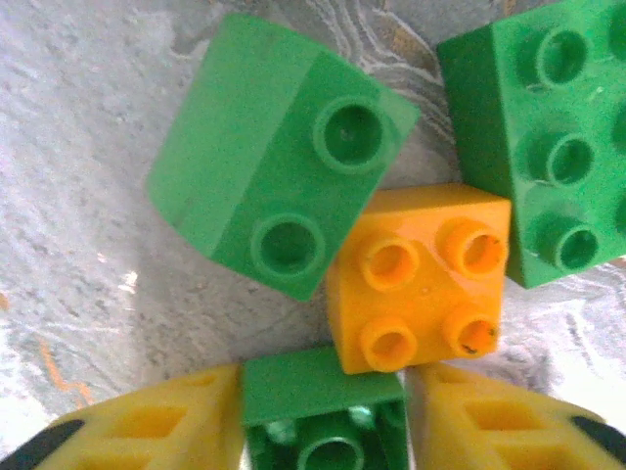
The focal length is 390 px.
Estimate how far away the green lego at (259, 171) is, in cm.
4.9
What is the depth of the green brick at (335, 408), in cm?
7.6
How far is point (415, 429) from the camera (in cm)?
7.9
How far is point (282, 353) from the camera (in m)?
0.09
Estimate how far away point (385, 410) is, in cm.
7.5
